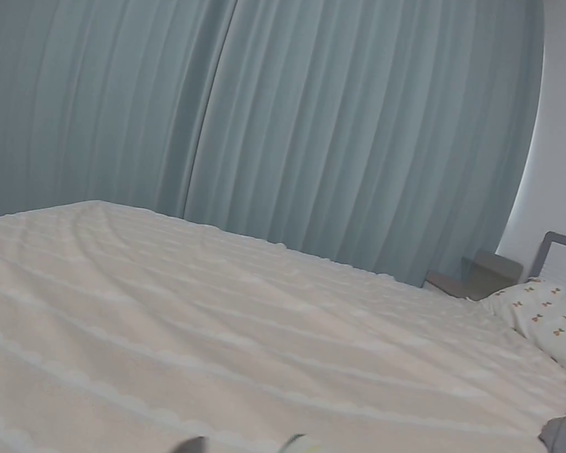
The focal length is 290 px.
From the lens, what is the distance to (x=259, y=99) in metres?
1.248

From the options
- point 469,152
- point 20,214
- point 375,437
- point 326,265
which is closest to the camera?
point 375,437

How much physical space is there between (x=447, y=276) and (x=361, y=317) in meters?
1.284

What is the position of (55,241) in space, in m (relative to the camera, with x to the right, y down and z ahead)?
(-0.451, 0.009, 0.470)

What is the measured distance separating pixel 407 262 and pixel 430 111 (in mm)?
768

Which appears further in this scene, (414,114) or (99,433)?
(414,114)

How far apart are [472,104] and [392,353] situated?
1523mm

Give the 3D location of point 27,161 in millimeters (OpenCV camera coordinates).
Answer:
(-1267, -406, 1134)

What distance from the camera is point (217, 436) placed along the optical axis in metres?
0.176

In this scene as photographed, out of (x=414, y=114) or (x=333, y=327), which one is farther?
(x=414, y=114)

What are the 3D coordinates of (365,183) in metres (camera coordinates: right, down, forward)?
(0.385, -0.206, 1.356)

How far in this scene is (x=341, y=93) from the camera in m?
1.280

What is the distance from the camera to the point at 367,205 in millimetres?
1363

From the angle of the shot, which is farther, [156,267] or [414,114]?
[414,114]

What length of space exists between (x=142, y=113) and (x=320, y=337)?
1244mm

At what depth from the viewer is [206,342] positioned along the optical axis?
0.998 ft

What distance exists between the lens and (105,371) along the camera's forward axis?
0.205m

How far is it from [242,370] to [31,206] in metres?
1.559

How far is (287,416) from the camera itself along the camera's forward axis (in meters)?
0.223

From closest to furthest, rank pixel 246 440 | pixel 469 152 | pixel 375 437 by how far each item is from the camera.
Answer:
pixel 246 440 < pixel 375 437 < pixel 469 152

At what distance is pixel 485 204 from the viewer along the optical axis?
1.473 meters

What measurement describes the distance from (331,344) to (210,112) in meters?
1.133

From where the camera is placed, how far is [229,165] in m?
1.266
